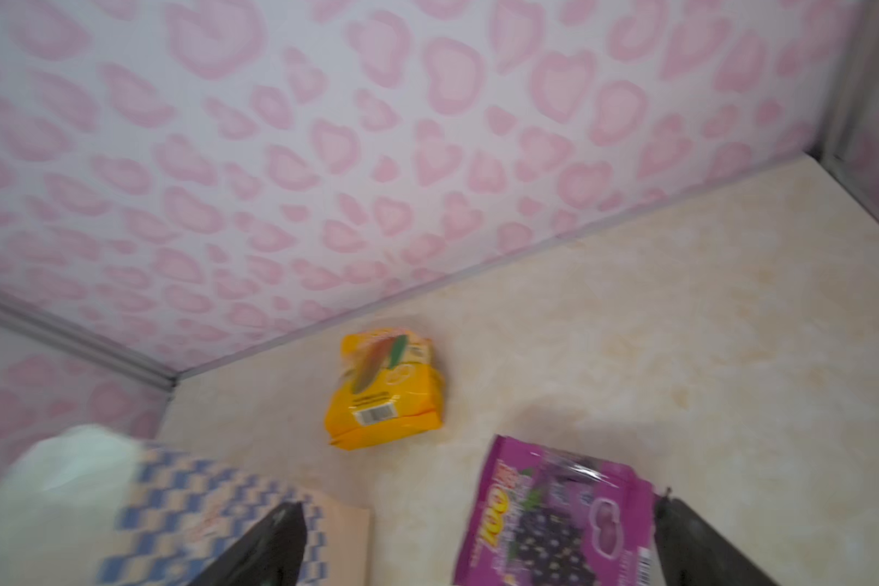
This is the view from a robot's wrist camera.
A helper must lay a rope straight from the camera to one object. Which requires the shortest rope, the yellow packet at (387, 401) or the glossy purple grape-print pouch?
Answer:
the glossy purple grape-print pouch
Assuming the glossy purple grape-print pouch and the yellow packet at (387, 401) were identical in real size, which would cover fewer pixels, the glossy purple grape-print pouch or the yellow packet at (387, 401)?
Answer:
the yellow packet
Sweeping the gripper from the image's left edge toward its right edge, which object does it meet first, the glossy purple grape-print pouch or the yellow packet at (387, 401)?
Answer:
the yellow packet
If a crop box centered on the glossy purple grape-print pouch were slid until it was centered on the yellow packet at (387, 401), would it slide right or left?
Answer:
left
Counting pixel rows from the top of the image, which of the glossy purple grape-print pouch or the yellow packet at (387, 401) has the higher row index?
Answer:
the glossy purple grape-print pouch
